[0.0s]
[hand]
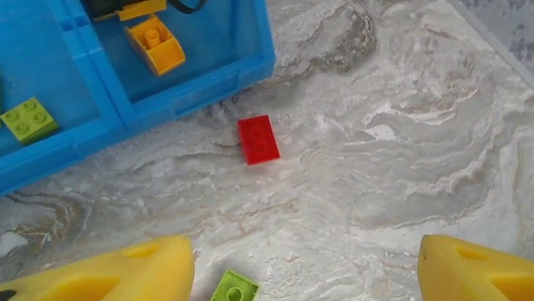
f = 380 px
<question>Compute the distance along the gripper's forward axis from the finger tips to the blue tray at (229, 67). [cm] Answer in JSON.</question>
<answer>{"estimate_cm": 27.2}</answer>
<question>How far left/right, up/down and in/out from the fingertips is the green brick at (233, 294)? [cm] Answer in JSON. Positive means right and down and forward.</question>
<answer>{"right_cm": -5.7, "down_cm": 19.4, "forward_cm": 14.4}</answer>
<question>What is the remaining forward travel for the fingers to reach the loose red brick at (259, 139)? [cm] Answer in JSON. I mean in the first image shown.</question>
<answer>{"estimate_cm": 25.2}</answer>
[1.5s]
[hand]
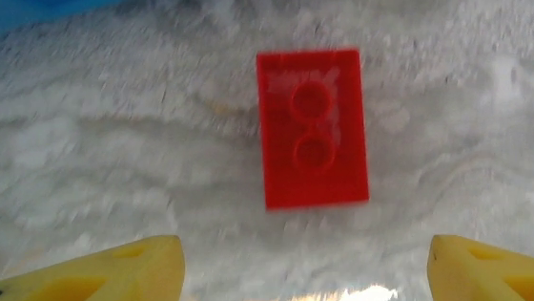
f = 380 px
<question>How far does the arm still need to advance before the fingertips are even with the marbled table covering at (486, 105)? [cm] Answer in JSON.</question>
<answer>{"estimate_cm": 6.1}</answer>
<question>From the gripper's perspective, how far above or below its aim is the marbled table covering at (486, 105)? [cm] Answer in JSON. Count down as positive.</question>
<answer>{"down_cm": -1.4}</answer>
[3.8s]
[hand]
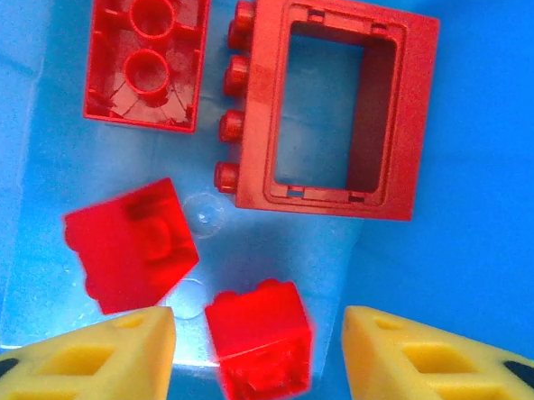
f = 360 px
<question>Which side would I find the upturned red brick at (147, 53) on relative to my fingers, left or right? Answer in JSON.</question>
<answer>{"estimate": "left"}</answer>
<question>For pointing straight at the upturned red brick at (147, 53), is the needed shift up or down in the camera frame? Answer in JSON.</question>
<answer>{"estimate": "up"}</answer>
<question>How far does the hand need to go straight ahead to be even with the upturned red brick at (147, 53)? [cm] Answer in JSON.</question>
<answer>{"estimate_cm": 3.8}</answer>
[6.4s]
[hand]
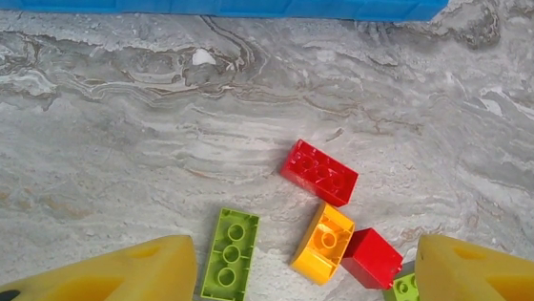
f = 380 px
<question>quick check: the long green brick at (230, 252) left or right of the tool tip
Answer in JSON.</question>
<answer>{"estimate": "left"}</answer>
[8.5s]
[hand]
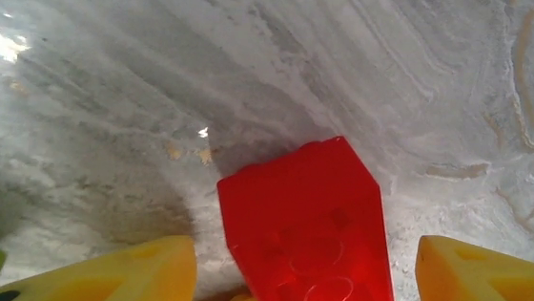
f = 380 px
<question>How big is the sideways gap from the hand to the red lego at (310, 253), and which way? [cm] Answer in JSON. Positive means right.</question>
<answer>{"right_cm": 0.1}</answer>
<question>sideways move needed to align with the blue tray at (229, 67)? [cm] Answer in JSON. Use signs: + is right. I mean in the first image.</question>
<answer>{"right_cm": -7.2}</answer>
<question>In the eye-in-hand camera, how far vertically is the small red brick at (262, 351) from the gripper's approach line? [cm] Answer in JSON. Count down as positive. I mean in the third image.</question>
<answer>{"down_cm": 1.8}</answer>
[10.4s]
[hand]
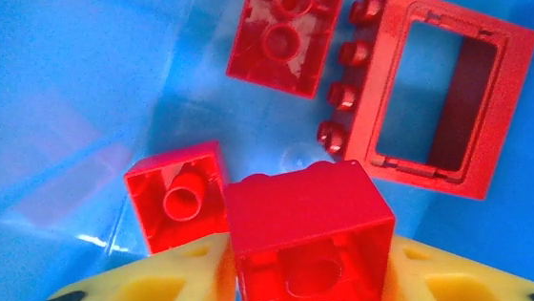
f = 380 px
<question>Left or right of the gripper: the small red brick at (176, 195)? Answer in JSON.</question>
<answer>{"estimate": "left"}</answer>
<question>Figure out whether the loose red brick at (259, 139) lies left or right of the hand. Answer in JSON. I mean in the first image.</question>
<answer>{"estimate": "left"}</answer>
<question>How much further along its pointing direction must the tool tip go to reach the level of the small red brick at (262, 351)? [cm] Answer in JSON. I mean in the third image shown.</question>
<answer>{"estimate_cm": 0.8}</answer>
